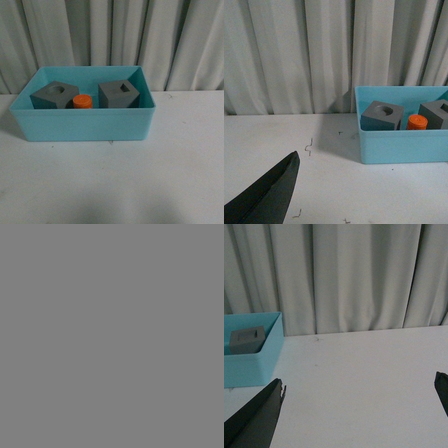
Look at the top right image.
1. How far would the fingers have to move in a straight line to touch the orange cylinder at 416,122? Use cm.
37.4cm
